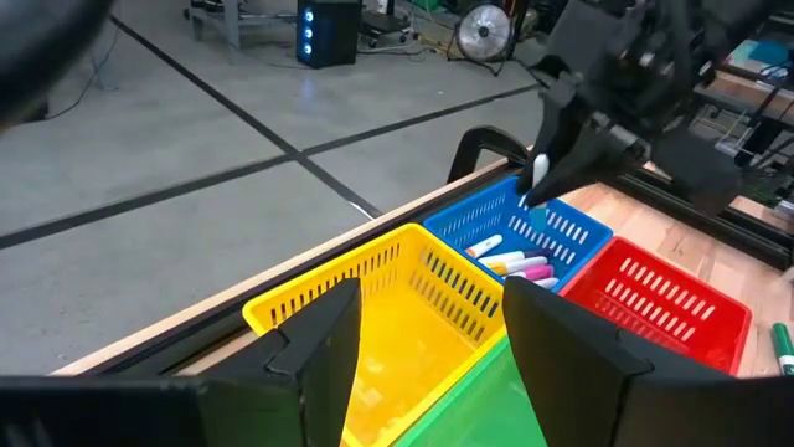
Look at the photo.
Question: For this frame, decide whether the end effector is aligned with the yellow basket @ (371, 268) to within 5 centimetres.
Answer: no

Question: How far forward along the approach axis does the yellow basket @ (371, 268) sit relative to the gripper's fingertips?
Answer: roughly 18.2 centimetres

